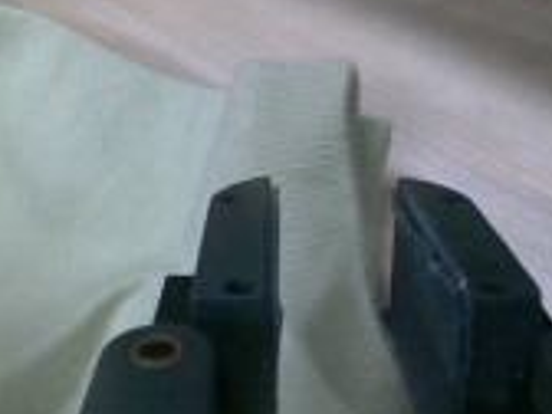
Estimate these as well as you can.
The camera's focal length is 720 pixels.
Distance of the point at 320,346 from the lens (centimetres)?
10.0cm

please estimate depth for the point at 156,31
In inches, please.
7.5in

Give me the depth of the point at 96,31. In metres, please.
0.201m

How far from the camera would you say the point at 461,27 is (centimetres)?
15.1cm

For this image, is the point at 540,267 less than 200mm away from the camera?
Yes

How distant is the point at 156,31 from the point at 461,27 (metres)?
0.083m

